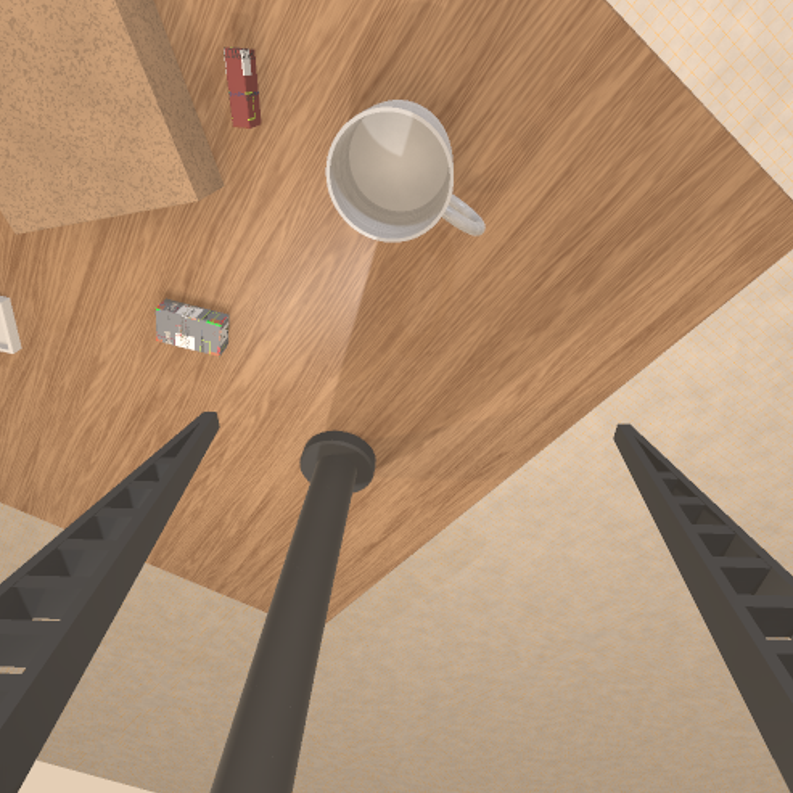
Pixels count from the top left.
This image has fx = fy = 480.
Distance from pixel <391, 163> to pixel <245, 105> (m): 0.12 m
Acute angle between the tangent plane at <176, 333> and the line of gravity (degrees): 90 deg
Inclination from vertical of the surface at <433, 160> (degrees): 90 deg
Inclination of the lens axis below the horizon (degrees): 53 deg
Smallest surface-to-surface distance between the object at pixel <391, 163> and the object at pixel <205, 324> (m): 0.19 m
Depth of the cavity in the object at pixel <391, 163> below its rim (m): 0.07 m
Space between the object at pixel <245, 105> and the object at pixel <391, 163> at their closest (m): 0.07 m
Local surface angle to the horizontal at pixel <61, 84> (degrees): 0 deg
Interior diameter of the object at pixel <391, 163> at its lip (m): 0.08 m
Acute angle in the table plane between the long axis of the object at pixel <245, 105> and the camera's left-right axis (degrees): 87 deg
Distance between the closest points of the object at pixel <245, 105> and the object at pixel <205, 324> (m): 0.18 m
